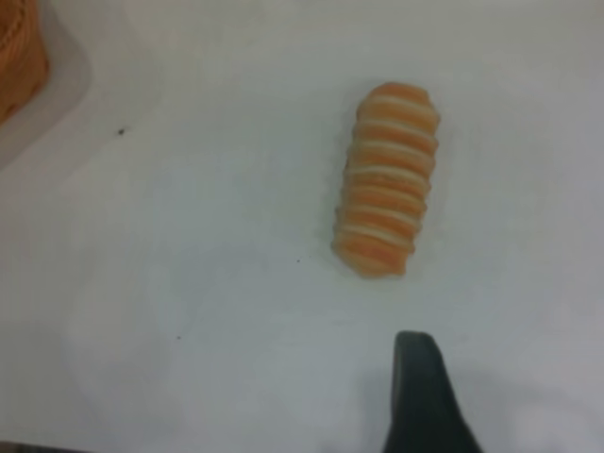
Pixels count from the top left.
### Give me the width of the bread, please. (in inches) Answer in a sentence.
The bread has a width of 2.4 inches.

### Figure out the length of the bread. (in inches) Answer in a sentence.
The span of the bread along its longest direction is 5.7 inches.

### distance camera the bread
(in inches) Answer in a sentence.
Along the camera's viewing axis, the bread is 15.6 inches out.

